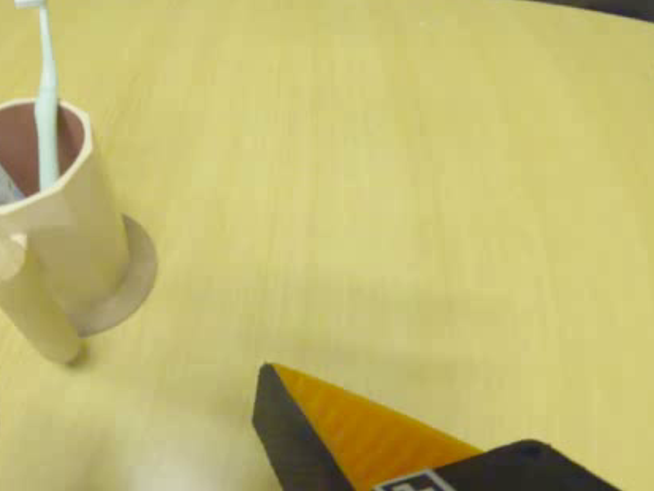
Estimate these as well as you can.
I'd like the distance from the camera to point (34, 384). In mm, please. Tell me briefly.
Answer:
Measured from the camera, point (34, 384) is 198 mm away.
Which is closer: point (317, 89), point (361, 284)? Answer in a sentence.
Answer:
In this photo, of point (317, 89) and point (361, 284), the one closer to the camera is point (361, 284).
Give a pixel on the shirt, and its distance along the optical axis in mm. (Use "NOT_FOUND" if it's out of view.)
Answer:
NOT_FOUND
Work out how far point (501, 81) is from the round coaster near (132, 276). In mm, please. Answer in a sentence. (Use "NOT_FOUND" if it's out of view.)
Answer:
Point (501, 81) and the round coaster near (132, 276) sit about 313 mm from each other.
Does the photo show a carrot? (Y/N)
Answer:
N
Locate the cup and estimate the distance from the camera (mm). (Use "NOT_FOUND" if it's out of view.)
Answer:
(45, 213), 158 mm
